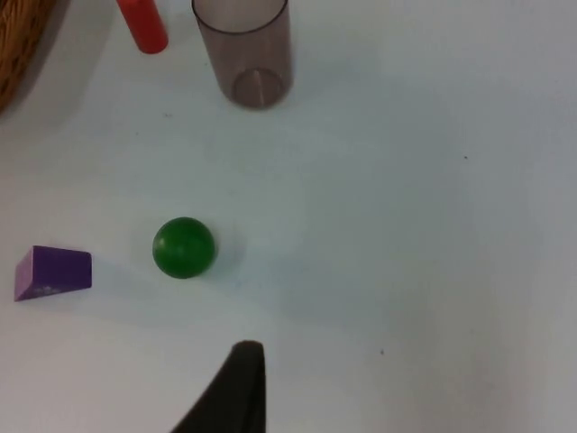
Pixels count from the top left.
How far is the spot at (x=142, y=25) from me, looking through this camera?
It's 0.475 meters away.
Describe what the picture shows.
A pale surface holds a green ball, a purple block, a translucent cup and a red object, with part of a brown item at the top left and a dark gripper part at the bottom.
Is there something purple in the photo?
Yes, there is.
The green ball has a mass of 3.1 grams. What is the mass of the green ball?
The green ball has a mass of 3.1 grams.
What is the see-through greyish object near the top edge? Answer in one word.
Cup
